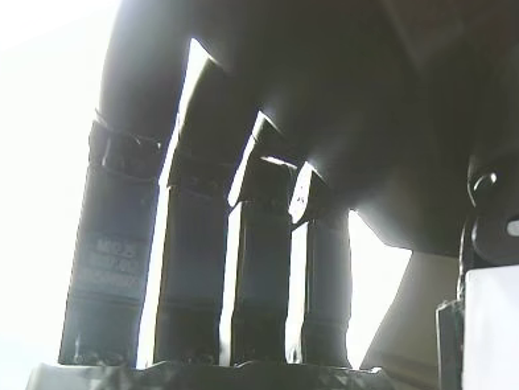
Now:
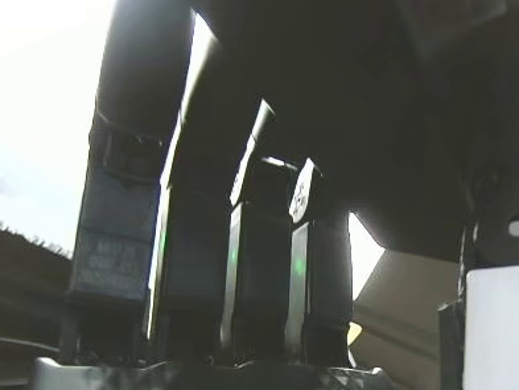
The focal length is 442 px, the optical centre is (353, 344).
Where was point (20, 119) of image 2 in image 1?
out of view
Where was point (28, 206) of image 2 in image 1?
out of view
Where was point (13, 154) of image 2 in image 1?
out of view
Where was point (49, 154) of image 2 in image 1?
out of view
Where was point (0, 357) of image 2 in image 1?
out of view
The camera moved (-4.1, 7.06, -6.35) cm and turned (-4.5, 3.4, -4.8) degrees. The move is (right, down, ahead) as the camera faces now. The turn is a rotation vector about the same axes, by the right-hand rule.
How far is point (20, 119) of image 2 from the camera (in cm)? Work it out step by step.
Same point in image 1: out of view, so can't triangulate
Estimated depth ≈ 30.8 cm
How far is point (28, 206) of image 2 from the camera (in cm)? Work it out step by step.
Same point in image 1: out of view, so can't triangulate
Estimated depth ≈ 34.4 cm
